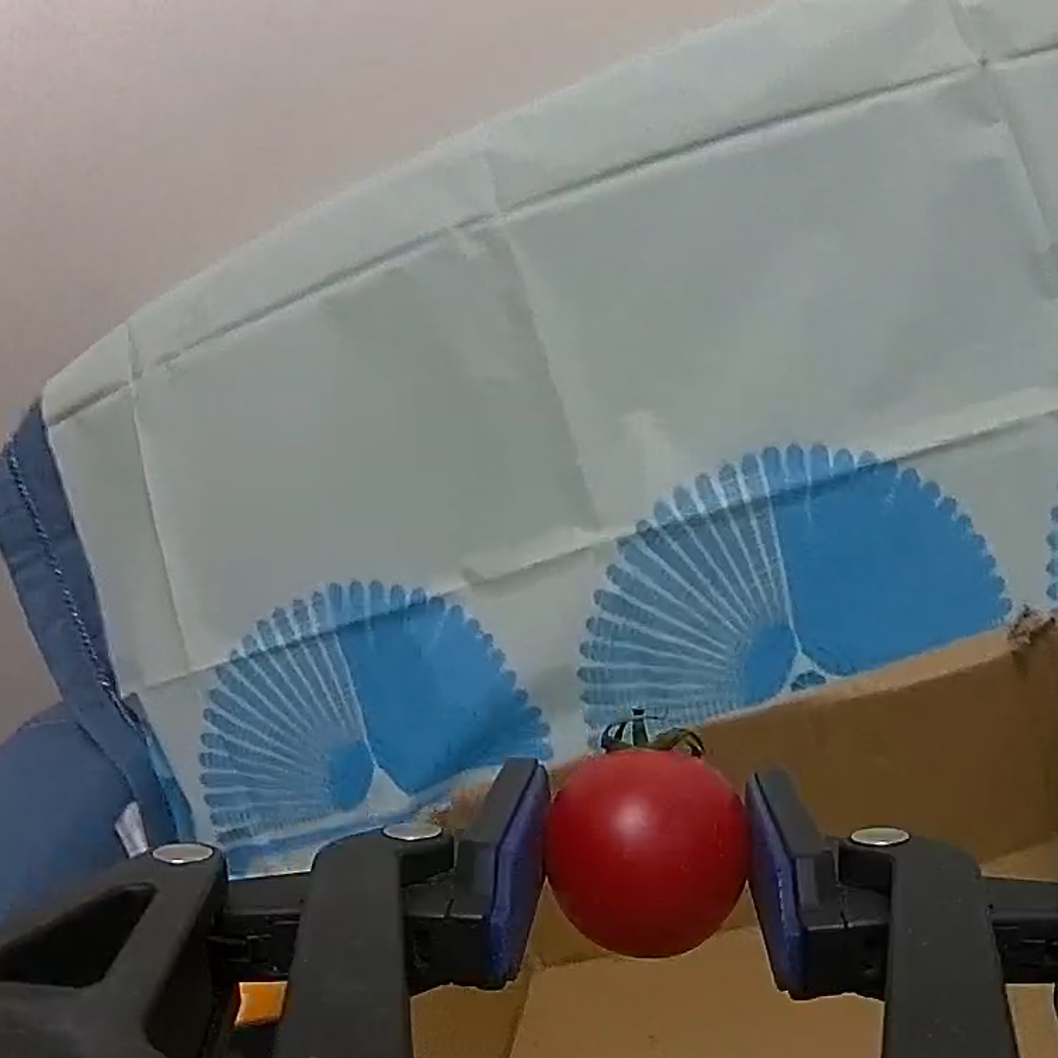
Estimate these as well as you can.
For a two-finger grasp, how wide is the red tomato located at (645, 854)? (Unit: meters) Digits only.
0.03

